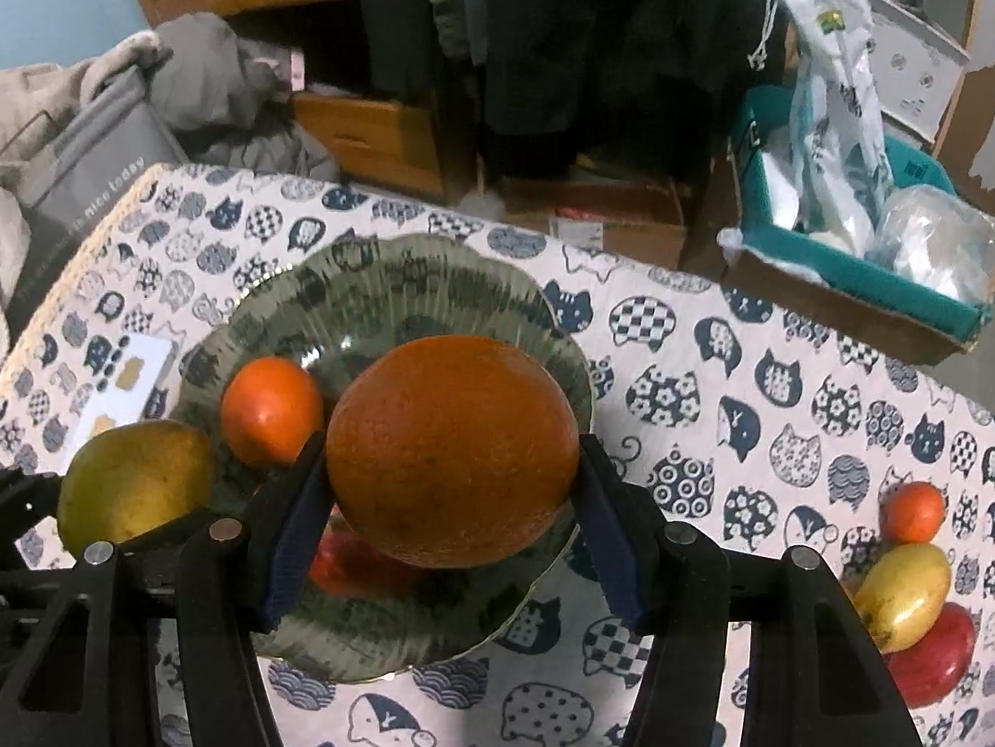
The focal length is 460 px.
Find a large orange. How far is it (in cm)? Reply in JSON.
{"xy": [454, 449], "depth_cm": 8.9}
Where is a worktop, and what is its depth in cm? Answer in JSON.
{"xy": [731, 367], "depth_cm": 23.0}
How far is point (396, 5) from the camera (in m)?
0.438
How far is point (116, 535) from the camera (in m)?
0.115
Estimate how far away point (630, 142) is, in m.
0.653
